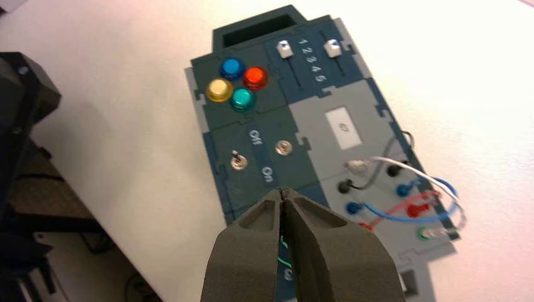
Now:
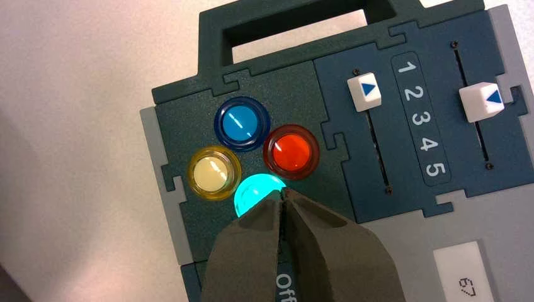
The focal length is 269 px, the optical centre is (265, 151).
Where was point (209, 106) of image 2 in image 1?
[217, 63]
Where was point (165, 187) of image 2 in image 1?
[195, 99]
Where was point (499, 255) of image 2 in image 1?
[355, 111]
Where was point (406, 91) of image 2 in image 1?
[303, 50]
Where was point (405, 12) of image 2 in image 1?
[300, 22]
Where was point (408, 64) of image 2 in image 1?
[303, 40]
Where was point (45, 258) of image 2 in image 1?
[107, 187]
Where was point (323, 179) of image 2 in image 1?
[270, 87]
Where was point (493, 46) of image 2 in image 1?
[337, 31]
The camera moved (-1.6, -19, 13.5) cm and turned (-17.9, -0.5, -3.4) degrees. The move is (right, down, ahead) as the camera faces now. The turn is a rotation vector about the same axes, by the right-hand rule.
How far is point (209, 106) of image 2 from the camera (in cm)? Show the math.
In image 1: (217, 63)
Lens distortion: small
Without the rotation = (217, 63) rotated by (17.9, 0.5, 3.4) degrees = (220, -48)
Parallax in y = -48 - 106 = -154 px
Pixels from centre = -48 - 151 = -199 px
Depth = (focal length * move down - pixels from centre * move ahead) / parallax = (269 * (-19) - (-199) * 13.5) / (-154) = (-5111 - (-2686.5)) / (-154) = -2424.5 / (-154) = 15.7 cm
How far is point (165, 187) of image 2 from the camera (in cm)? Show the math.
In image 1: (195, 99)
Lens distortion: small
Without the rotation = (195, 99) rotated by (17.9, 0.5, 3.4) degrees = (195, -2)
Parallax in y = -2 - 187 = -189 px
Pixels from centre = -2 - 151 = -153 px
Depth = (focal length * move down - pixels from centre * move ahead) / parallax = (269 * (-19) - (-153) * 13.5) / (-189) = (-5111 - (-2065.5)) / (-189) = -3045.5 / (-189) = 16.1 cm
